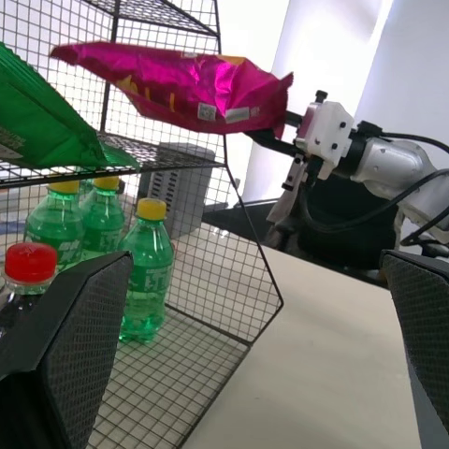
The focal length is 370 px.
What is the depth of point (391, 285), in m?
0.098
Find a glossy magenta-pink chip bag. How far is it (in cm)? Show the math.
Location: (218, 94)
Edge pixels: (165, 122), (173, 50)
Size in the image = √((173 − 165)² + (122 − 50)²) = 72 px
Physical size ≈ 5.6 cm
Distance from the camera = focal length × physical size / size in the image = 370 × 5.6 / 72 = 28.8 cm
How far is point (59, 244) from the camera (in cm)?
36.8
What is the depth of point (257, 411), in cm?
35.4
